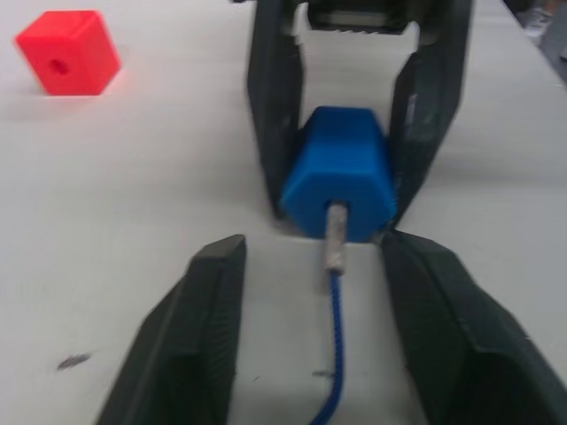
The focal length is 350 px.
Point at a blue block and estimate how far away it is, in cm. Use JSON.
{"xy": [341, 166], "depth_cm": 8.7}
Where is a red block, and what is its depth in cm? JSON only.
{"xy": [69, 52], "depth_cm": 15.1}
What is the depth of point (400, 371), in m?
0.081
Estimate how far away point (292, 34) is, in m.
0.104
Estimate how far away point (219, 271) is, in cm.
7.1
